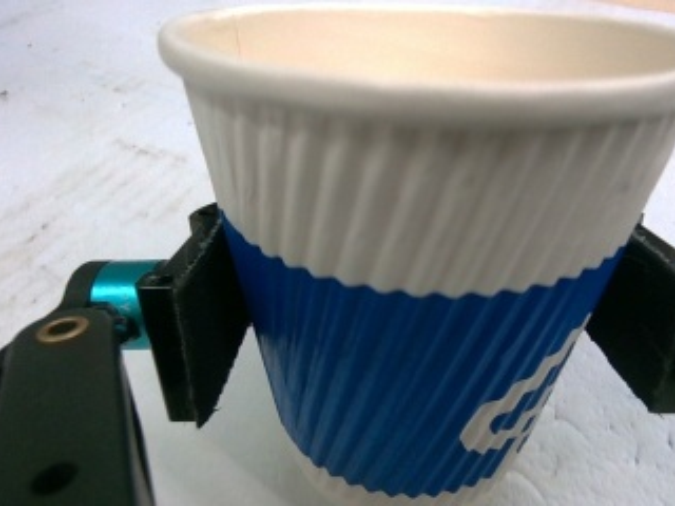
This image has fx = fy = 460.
How far is point column 49, row 127 away from point column 163, row 150? Give it in meters. Answer in JSON.
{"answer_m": 0.079}
Locate the cup and estimate the distance from the camera (meters). Answer in JSON.
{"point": [433, 317], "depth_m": 0.060}
